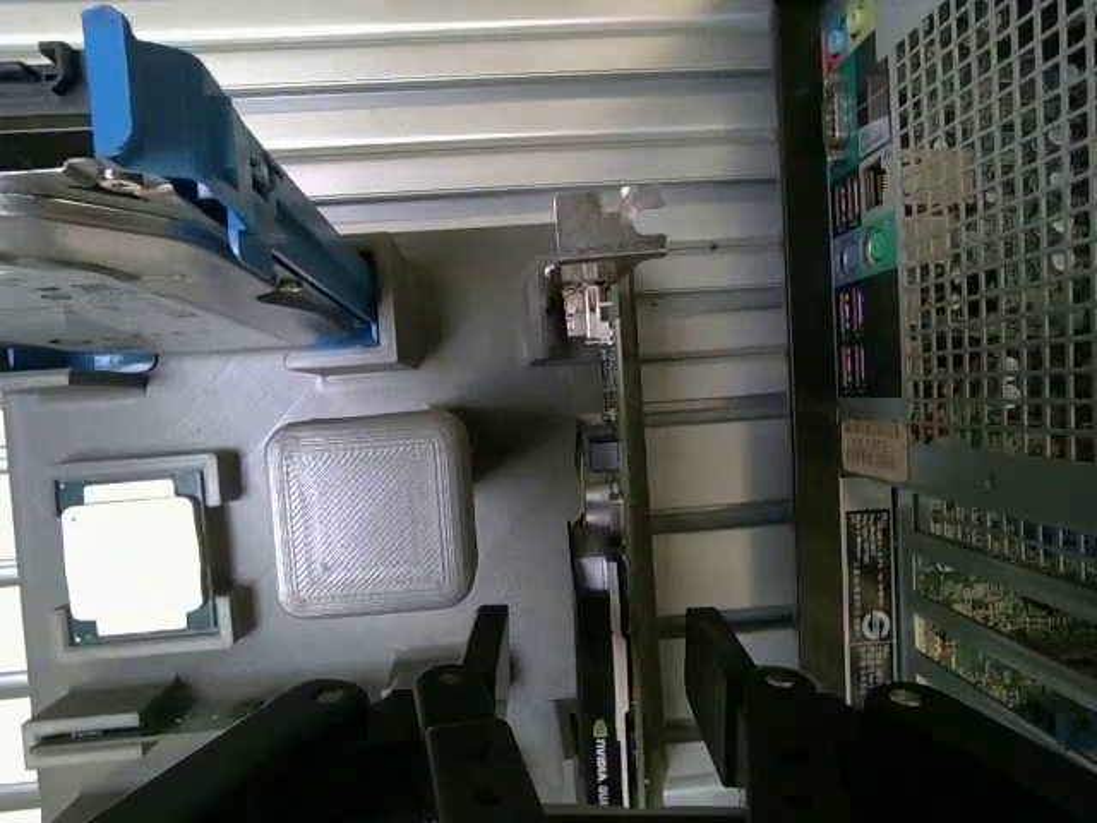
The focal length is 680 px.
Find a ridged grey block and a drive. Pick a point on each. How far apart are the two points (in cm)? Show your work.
Ridged grey block: at (367, 511), depth ≈ 9.5 cm
Drive: at (172, 225), depth ≈ 9.9 cm
Difference across the image ≈ 5.2 cm
Depth difference = 9.9 - 9.5 = 0.4 cm
Distance = √(difference across the image² + depth difference²) = √(5.2² + 0.4²) = 5.2 cm
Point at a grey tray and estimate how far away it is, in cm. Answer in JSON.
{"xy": [491, 343], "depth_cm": 23.6}
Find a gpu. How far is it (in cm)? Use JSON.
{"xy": [612, 515], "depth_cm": 16.2}
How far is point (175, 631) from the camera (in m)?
0.219
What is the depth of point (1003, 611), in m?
0.230
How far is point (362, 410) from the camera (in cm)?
23.3
